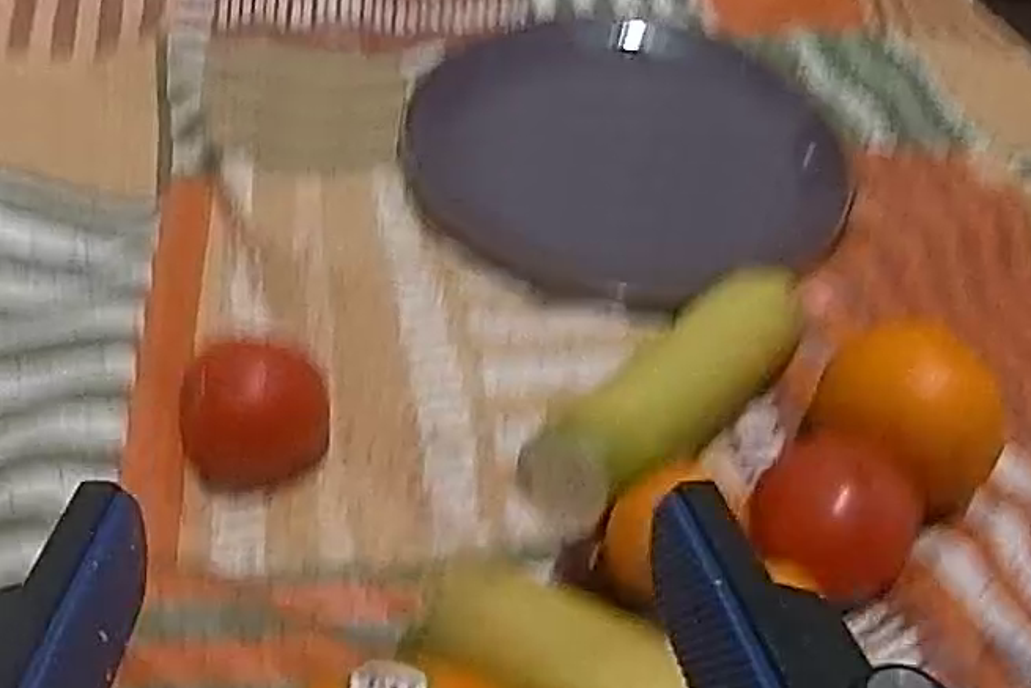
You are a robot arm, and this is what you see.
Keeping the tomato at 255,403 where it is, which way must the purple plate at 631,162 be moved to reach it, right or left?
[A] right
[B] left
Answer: [B] left
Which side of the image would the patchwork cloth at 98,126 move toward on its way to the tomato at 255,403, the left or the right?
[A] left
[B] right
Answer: [B] right
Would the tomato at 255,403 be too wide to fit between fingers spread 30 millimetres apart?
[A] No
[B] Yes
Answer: [B] Yes
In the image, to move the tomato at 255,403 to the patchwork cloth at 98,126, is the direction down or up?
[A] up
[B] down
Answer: [A] up
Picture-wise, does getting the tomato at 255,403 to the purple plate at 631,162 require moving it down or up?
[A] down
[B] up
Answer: [B] up
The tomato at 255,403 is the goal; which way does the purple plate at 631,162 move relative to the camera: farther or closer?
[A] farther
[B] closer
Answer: [B] closer
